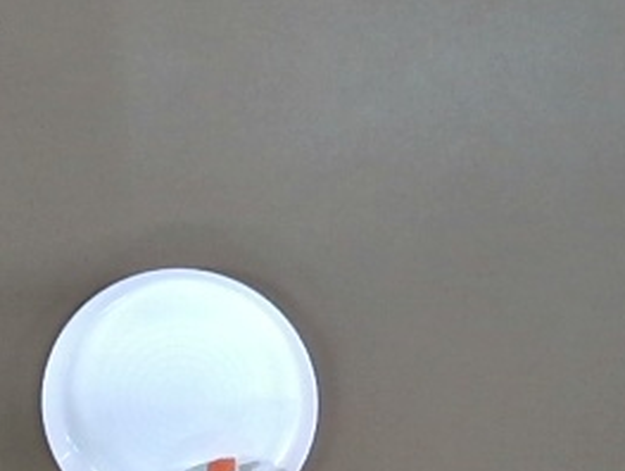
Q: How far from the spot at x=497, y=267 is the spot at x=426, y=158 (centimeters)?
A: I'd say 8.8 cm.
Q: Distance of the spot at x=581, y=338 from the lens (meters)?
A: Depth: 0.636 m.
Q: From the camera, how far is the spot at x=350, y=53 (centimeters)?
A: 61.1 cm from the camera.
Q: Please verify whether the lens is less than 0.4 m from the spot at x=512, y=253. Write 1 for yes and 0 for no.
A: 0
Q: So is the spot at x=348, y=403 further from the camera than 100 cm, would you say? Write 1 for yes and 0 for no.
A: 0
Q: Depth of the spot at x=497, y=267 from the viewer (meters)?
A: 0.628 m from the camera.
